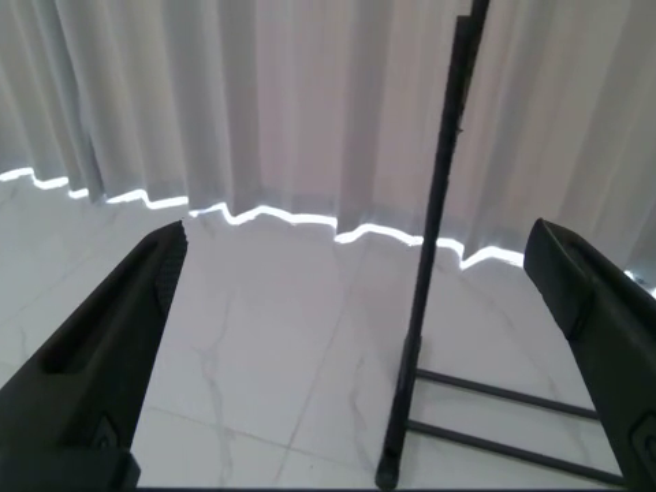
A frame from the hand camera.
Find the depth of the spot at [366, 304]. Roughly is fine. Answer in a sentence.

From where the picture was taken, the spot at [366, 304] is about 121 centimetres away.

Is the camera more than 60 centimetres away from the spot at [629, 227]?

Yes

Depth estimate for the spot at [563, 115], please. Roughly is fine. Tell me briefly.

The camera depth at the spot at [563, 115] is 116 centimetres.

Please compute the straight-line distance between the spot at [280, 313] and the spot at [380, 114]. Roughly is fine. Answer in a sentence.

Measured point to point, the spot at [280, 313] and the spot at [380, 114] are 64 centimetres apart.

